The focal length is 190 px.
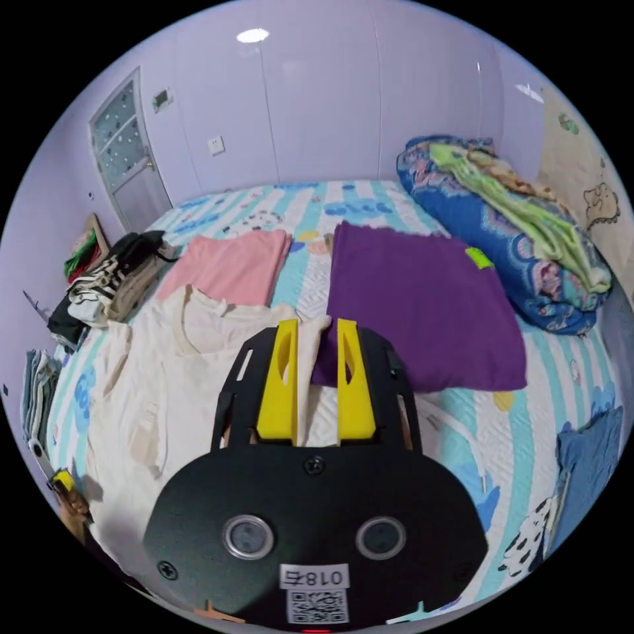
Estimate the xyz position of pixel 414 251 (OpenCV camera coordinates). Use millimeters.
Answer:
(189, -136, 317)

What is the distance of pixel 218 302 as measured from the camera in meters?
0.323

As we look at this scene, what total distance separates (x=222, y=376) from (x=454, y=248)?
0.514 meters

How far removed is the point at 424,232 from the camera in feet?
1.646

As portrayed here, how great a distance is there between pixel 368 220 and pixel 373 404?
2.035ft

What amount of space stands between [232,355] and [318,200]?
0.712m

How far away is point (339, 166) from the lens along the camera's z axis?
826 millimetres

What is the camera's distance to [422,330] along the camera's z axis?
21.9 cm

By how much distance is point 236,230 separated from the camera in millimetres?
557

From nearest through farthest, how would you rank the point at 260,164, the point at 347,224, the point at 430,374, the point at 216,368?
the point at 430,374, the point at 216,368, the point at 347,224, the point at 260,164

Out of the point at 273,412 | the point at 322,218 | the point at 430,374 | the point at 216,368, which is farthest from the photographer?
the point at 322,218

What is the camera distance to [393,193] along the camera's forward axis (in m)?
0.706

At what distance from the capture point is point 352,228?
407 millimetres

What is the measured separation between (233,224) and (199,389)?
613 mm

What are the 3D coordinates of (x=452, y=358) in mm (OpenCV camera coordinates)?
(168, 45, 193)

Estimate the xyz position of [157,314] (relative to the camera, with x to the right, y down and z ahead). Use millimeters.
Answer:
(-341, -18, 313)

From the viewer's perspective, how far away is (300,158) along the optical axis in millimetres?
807

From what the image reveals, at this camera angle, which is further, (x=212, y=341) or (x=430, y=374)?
(x=212, y=341)

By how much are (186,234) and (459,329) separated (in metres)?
0.943

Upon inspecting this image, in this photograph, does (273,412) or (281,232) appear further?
(281,232)

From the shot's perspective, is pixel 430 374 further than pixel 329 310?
No

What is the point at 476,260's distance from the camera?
0.932 ft

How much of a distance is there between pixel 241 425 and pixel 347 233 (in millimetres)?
427
